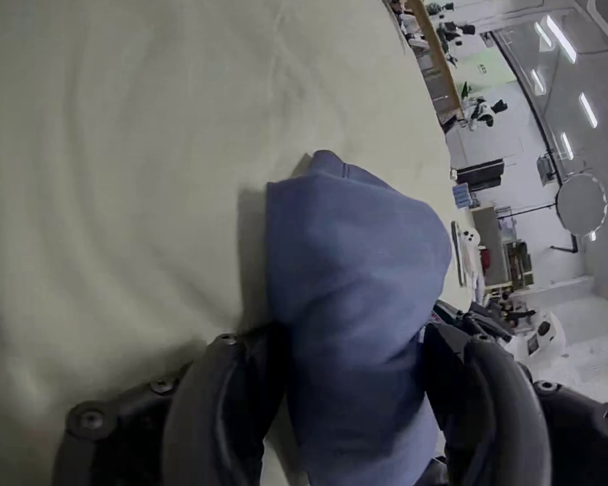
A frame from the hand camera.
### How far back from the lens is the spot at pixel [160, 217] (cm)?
Roughly 7.5 centimetres

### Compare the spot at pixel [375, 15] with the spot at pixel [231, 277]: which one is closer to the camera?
The spot at pixel [231, 277]

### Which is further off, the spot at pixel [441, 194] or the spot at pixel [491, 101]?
The spot at pixel [491, 101]

